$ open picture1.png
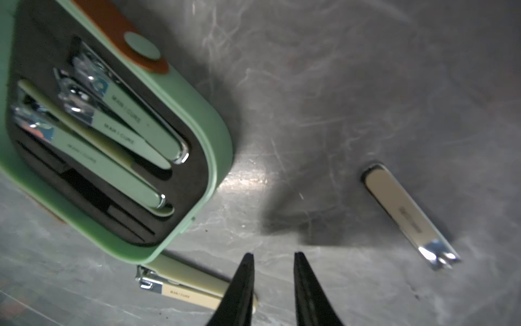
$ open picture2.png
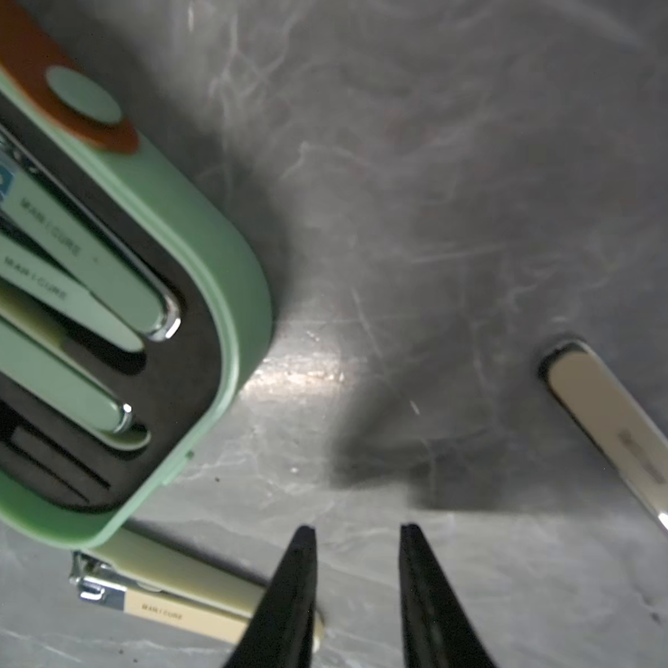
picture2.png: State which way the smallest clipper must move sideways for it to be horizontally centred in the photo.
left

